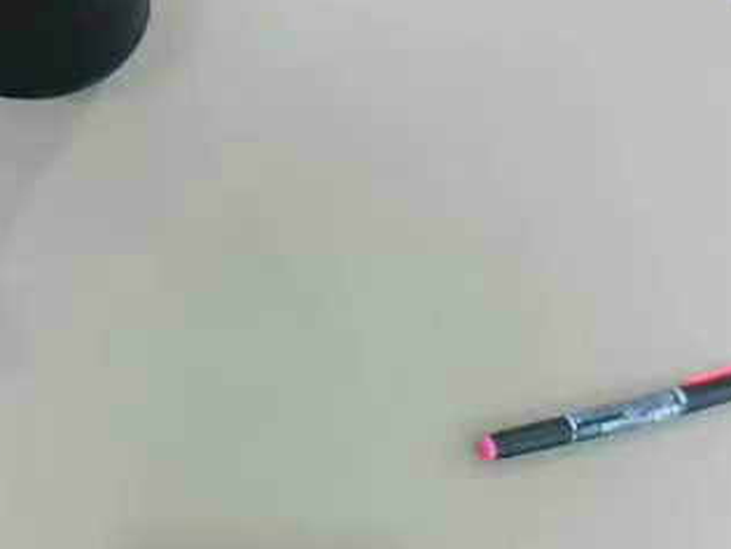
Which is the far one, the pen holder at (38, 3) or the black red-ended pen at (617, 414)?
[a] the pen holder
[b] the black red-ended pen
[b] the black red-ended pen
The surface at (283, 545) or the surface at (648, 164): which one is farther away from the camera?
[a] the surface at (283, 545)
[b] the surface at (648, 164)
[b] the surface at (648, 164)
The surface at (346, 237) is how far from the camera?
[a] 29.2 cm
[b] 13.5 cm
[c] 19.9 cm
[d] 42.9 cm
[a] 29.2 cm
The surface at (482, 353): less than 20 cm from camera?
[a] No
[b] Yes
[a] No
For my depth test, please say which of the surface at (134, 388) and the surface at (503, 155) is the farther object.
[a] the surface at (134, 388)
[b] the surface at (503, 155)
[b] the surface at (503, 155)
How far from the camera would you say the surface at (683, 531) is?
[a] 30.6 cm
[b] 49.4 cm
[a] 30.6 cm
If you measured straight from the surface at (503, 155) to the pen holder at (38, 3) with a ruler, what would you get?
[a] 11.7 cm
[b] 41.3 cm
[c] 27.1 cm
[d] 17.8 cm
[d] 17.8 cm
